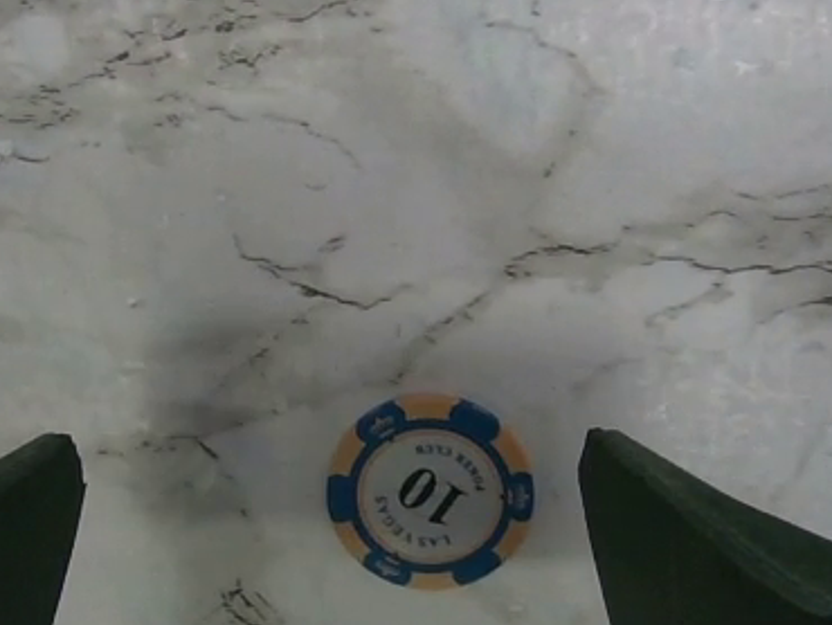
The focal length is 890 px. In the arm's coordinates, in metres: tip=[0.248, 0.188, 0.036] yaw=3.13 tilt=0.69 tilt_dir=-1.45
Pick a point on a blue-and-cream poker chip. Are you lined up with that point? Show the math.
Blue-and-cream poker chip: at (432, 484)
Going straight down, the gripper lands at: (346, 417)
Offset right in the picture ≈ 0.017 m
Offset up in the picture ≈ -0.013 m
Picture right, in the arm's axes = (cos(yaw), sin(yaw)) = (cos(3.13), sin(3.13)) = (-1.000, 0.012)
Picture up, in the arm's axes = (-sin(yaw), cos(yaw)) = (-0.012, -1.000)
Move = offset right · picture right + offset up · picture up = 0.017 · (-1.000, 0.012) + (-0.013) · (-0.012, -1.000) = (-0.017, 0.013) m
New position = tip + move = (0.248, 0.188) + (-0.017, 0.013) = (0.231, 0.201) m
Length of the move = √((-0.017)² + 0.013²) = 0.021 m
Lined up (within 0.02 m)? 0.021 ≥ 0.02, so no
